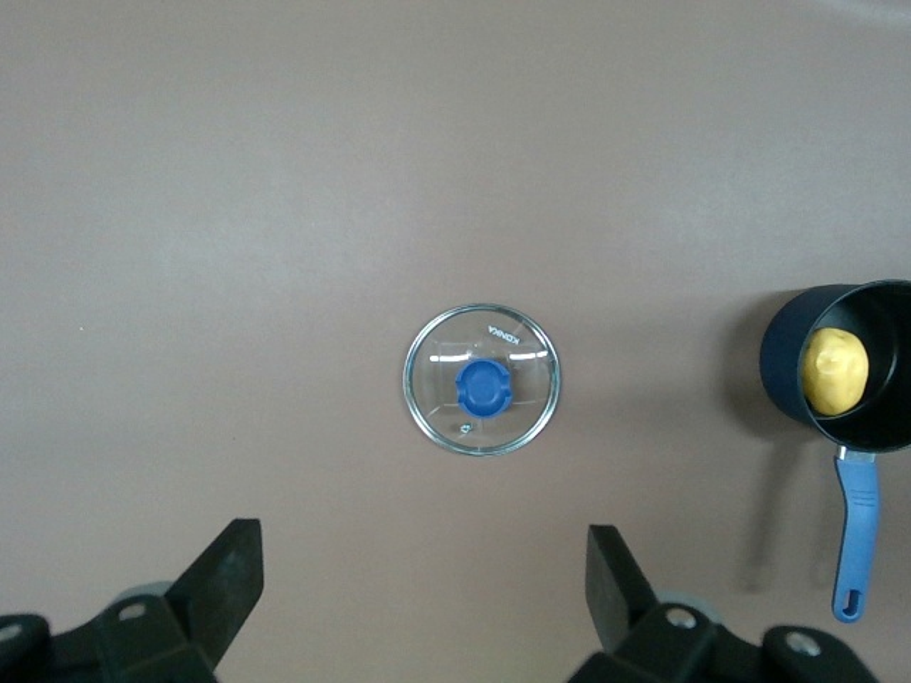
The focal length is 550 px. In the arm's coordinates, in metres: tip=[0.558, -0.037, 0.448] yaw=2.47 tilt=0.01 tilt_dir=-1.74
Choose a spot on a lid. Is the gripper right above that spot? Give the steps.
Lid: pixel (481, 380)
Where the gripper would land: (452, 369)
Offset right in the picture ≈ 0.031 m
Offset up in the picture ≈ -0.005 m
Picture right, in the arm's axes = (cos(yaw), sin(yaw)) = (cos(2.47), sin(2.47)) = (-0.783, 0.622)
Picture up, in the arm's axes = (-sin(yaw), cos(yaw)) = (-0.622, -0.783)
Move = offset right × picture right + offset up × picture up = 0.031 × (-0.783, 0.622) + (-0.005) × (-0.622, -0.783) = (-0.021, 0.023) m
New position = tip + move = (0.558, -0.037) + (-0.021, 0.023) = (0.537, -0.014) m
Distance to move = √((-0.021)² + 0.023²) = 0.031 m
Lined up (within 0.02 m)? 0.031 ≥ 0.02, so no
